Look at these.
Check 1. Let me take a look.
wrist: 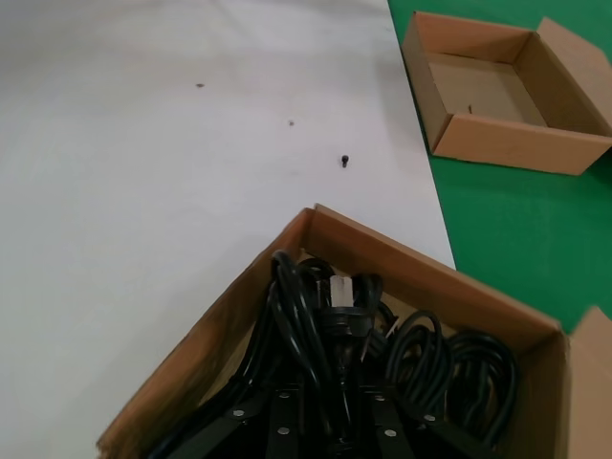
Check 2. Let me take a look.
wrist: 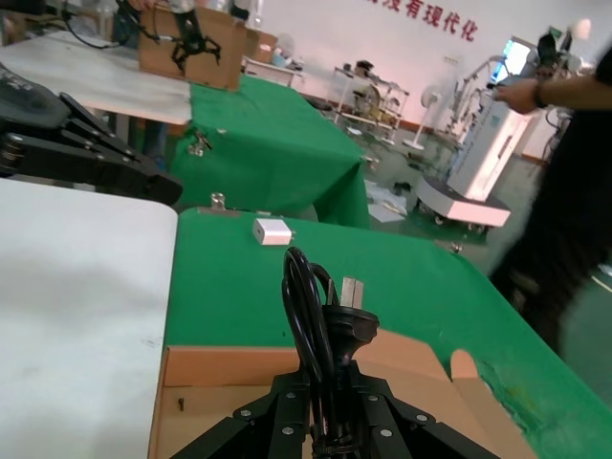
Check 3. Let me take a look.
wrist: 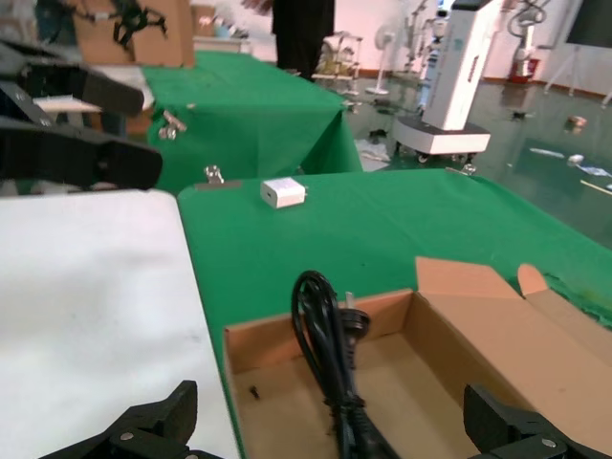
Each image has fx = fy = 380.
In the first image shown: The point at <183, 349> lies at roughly 180 mm from the camera.
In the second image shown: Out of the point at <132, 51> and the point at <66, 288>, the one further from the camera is the point at <132, 51>.
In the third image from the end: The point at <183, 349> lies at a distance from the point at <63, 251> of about 159 mm.
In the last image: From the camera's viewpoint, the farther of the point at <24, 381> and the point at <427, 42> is the point at <427, 42>.
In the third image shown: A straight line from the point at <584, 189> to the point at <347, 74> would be 3764 mm long.
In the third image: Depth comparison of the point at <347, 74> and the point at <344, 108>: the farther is the point at <347, 74>.
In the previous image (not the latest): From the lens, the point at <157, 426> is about 319 mm away.
